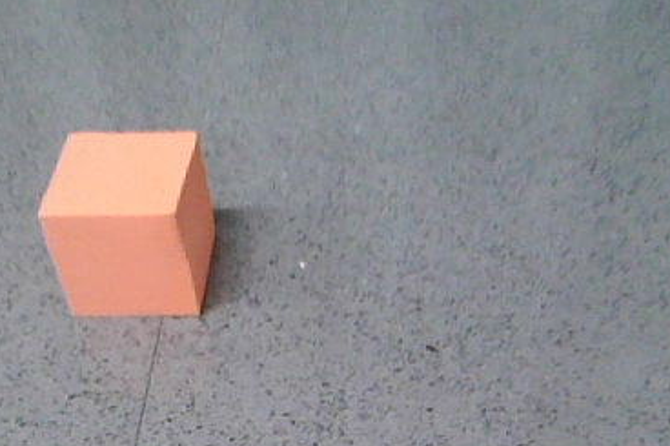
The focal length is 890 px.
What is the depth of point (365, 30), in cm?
59.5
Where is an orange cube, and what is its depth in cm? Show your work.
Pixel: (124, 215)
Edge pixels: (127, 133), (127, 314)
Apparent span = 314 - 133 = 181 px
Actual span ≈ 8.3 cm
Distance = focal length · actual span / apparent span = 890 · 8.3 / 181 = 40.8 cm
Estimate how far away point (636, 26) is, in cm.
58.1
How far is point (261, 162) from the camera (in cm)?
49.7
